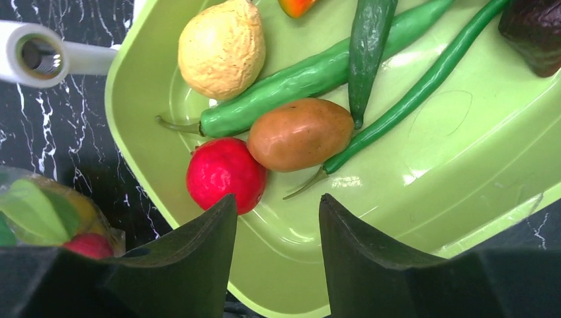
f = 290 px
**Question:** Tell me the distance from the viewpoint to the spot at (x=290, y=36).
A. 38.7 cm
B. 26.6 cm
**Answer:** B.

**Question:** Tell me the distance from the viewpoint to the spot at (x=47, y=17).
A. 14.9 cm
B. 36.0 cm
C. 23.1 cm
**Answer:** B.

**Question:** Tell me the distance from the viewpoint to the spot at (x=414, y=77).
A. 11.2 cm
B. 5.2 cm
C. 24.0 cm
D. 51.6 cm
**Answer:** C.

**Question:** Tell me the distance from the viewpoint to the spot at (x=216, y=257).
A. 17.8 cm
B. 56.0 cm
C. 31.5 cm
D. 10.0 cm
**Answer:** D.

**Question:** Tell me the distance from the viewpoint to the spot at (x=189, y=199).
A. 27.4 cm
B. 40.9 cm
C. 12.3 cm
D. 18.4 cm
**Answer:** A.

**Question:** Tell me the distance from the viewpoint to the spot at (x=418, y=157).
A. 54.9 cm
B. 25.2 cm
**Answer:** B.

